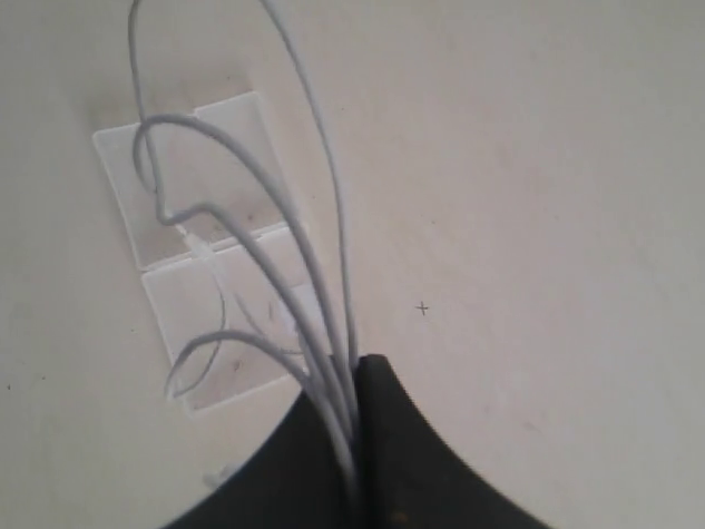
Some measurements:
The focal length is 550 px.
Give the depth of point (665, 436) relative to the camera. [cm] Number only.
40.4
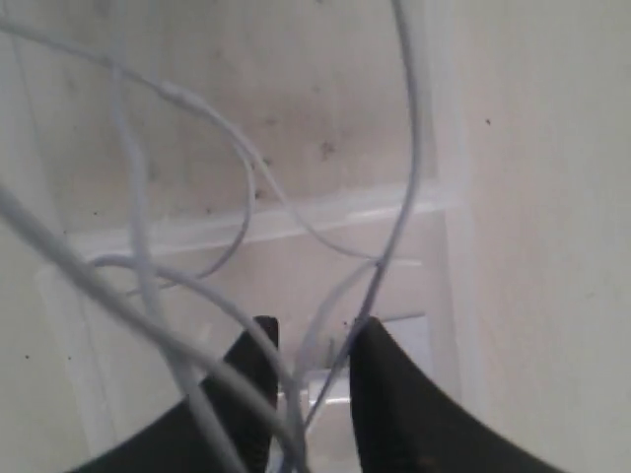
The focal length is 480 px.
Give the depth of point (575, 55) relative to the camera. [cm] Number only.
13.6
